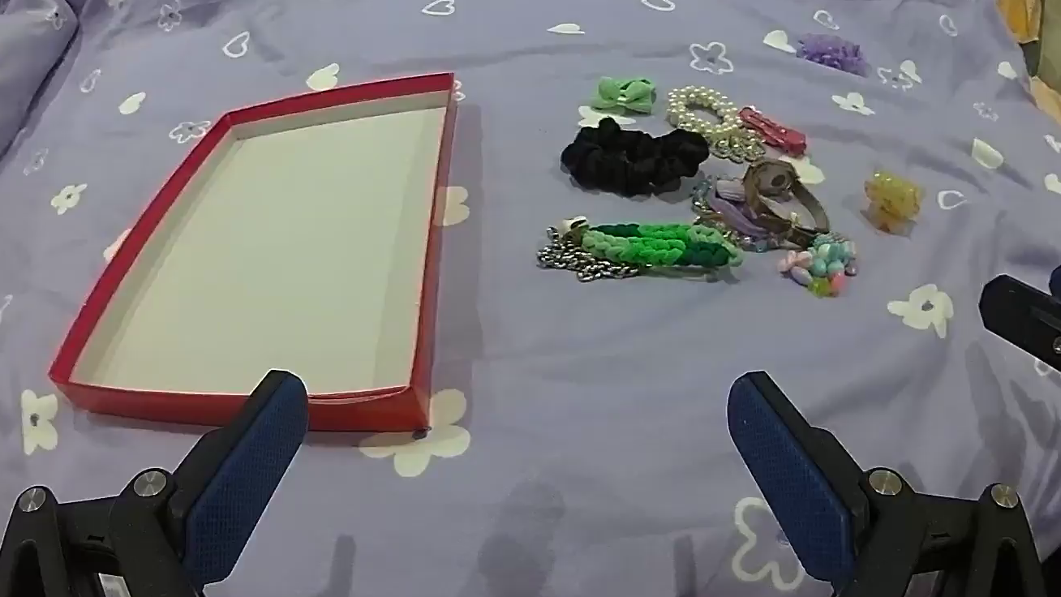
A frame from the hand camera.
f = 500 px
Question: How long does the black scrunchie near [612, 158] measure from end to end in millimetres? Leave out the unit.
Answer: 83

Question: Estimate how far from the lens the black scrunchie near [612, 158] is. I need it in millimetres. Leave out the unit.
Answer: 297

Question: Work out how far the black scrunchie near [612, 158] is from the lilac bedspread near [571, 572]. I need it in millimetres. Leave out the unit.
Answer: 228

